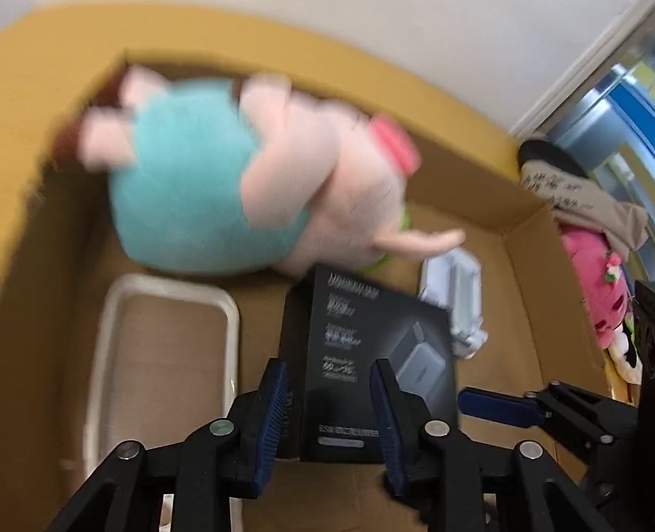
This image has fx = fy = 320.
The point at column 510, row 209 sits 13.1 inches from the camera.
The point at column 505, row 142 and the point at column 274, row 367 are 33.8 inches apart.
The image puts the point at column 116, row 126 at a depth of 3.9 inches.
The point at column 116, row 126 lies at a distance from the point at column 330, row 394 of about 5.8 inches.
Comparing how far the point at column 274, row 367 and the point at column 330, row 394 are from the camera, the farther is the point at column 330, row 394.
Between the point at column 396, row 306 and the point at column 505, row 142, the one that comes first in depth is the point at column 396, row 306.
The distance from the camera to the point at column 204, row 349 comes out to 6.4 inches.
